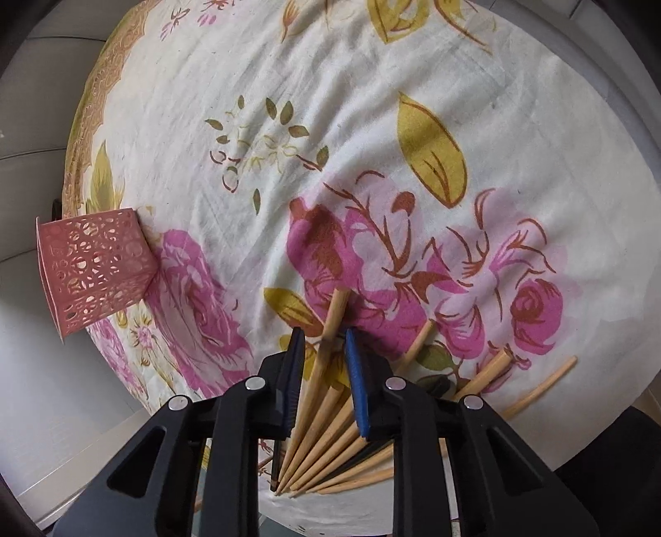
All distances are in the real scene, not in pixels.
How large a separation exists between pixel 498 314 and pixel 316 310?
0.088 meters

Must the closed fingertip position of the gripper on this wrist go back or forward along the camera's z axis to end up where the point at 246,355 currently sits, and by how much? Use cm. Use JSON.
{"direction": "forward", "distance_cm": 3.0}

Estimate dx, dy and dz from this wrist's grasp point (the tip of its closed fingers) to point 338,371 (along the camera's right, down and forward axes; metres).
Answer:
(0.005, 0.018, 0.005)

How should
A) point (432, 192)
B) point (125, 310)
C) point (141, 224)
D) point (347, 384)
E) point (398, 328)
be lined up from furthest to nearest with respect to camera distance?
point (125, 310) → point (141, 224) → point (347, 384) → point (398, 328) → point (432, 192)

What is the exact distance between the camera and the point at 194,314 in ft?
0.564

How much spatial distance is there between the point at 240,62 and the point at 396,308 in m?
0.164

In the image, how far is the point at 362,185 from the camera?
0.103 metres

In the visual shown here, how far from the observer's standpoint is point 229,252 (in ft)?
0.465

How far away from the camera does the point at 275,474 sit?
0.197 m

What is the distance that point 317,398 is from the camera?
145 millimetres

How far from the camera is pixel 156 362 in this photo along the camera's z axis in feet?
0.754

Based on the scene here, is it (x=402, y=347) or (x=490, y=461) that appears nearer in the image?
(x=490, y=461)

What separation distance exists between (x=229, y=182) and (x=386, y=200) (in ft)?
0.284

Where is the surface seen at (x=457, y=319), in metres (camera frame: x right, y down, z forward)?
(0.058, 0.021, 0.102)

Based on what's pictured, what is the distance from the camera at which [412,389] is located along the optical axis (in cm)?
7.4

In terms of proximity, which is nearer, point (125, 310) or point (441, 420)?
point (441, 420)

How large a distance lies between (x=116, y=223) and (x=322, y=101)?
7.28 inches

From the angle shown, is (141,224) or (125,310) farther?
(125,310)

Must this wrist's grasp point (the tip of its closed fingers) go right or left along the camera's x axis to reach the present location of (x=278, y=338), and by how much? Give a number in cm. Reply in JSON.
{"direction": "left", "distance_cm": 2.9}

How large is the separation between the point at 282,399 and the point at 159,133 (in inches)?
7.89

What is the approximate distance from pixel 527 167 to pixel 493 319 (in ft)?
0.224

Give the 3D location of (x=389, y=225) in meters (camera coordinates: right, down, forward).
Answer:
(0.027, -0.020, 0.104)

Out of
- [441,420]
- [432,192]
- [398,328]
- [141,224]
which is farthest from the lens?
[141,224]

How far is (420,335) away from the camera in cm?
10.9

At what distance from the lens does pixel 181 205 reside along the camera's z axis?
0.491 ft

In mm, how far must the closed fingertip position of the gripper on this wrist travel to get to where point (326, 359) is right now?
11

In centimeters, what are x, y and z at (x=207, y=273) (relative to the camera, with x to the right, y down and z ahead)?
(-7.7, 0.0, 15.3)
